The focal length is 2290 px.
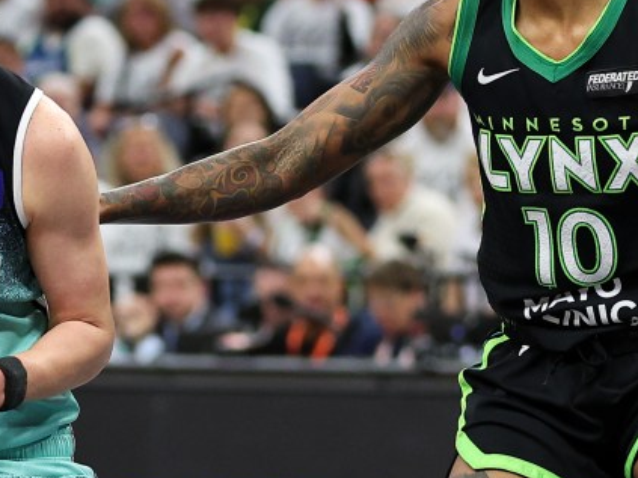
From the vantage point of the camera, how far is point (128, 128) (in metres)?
11.4

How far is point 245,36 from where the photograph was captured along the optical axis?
12903 millimetres

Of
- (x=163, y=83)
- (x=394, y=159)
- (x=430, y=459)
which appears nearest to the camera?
(x=430, y=459)

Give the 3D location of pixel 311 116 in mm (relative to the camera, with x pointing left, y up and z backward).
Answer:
(17, 265, -4970)

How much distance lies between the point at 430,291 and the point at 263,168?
4895 millimetres

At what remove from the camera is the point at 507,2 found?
186 inches

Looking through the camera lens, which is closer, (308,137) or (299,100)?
(308,137)

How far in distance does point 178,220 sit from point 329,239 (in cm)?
609

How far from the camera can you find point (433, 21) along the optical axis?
15.9ft

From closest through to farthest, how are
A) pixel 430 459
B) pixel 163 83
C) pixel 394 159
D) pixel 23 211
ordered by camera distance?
pixel 23 211
pixel 430 459
pixel 394 159
pixel 163 83

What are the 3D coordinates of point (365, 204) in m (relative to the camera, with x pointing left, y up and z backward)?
(-0.24, 0.18, -11.77)

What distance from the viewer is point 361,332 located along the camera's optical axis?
32.7ft

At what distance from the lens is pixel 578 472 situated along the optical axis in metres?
4.54

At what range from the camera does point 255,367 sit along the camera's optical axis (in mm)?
9571

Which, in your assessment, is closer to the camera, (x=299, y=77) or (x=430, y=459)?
(x=430, y=459)

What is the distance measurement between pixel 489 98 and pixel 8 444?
119 centimetres

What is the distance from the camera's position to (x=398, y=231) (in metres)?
11.0

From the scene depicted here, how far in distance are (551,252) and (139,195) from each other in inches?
35.9

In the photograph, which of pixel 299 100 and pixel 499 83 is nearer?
pixel 499 83

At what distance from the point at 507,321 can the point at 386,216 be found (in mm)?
6387

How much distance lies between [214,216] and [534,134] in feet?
2.52

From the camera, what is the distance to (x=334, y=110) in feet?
16.2

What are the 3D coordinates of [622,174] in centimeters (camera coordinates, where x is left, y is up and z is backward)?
(-59, 13, -452)
